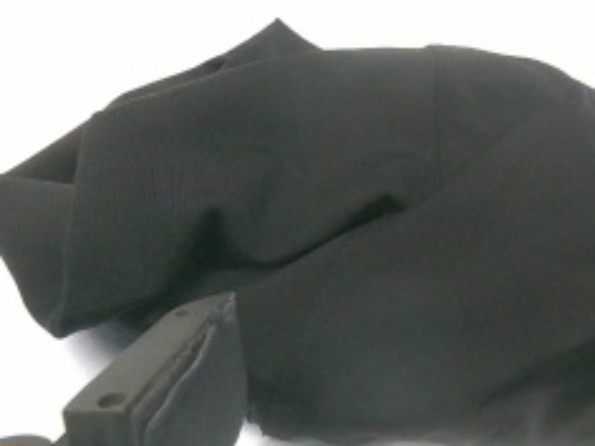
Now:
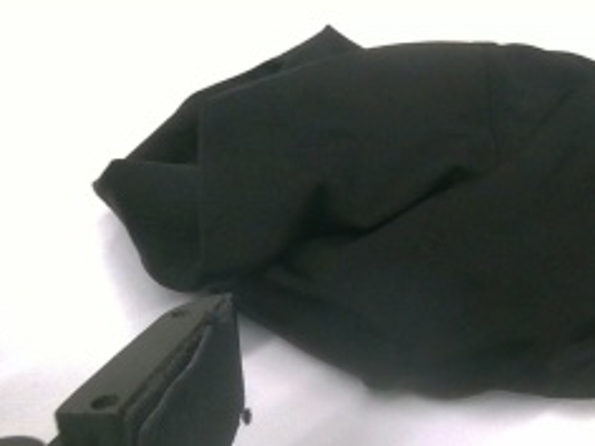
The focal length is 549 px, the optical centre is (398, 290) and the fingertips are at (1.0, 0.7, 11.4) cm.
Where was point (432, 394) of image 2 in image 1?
[343, 444]
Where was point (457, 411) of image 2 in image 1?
out of view
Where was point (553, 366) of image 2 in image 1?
[490, 412]
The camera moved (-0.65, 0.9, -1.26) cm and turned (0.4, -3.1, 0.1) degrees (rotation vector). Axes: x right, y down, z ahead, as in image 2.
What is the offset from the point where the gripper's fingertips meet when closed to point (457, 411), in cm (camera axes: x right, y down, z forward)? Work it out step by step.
Match in image 1: out of view, so can't triangulate
Estimated depth ≈ 15.7 cm
Right of the camera = (x - centre x) × depth / focal length = (457 - 398) × 15.7 / 549 = 1.7 cm
Down from the camera = (y - centre y) × depth / focal length = (411 - 290) × 15.7 / 549 = 3.5 cm
From the fingertips = (right, down, depth) - fingertips = (1.7, 3.5, 15.7) - (1.0, 0.7, 11.4) = (0.7, 2.8, 4.3) cm
Would closing now pinch that exact spot? no
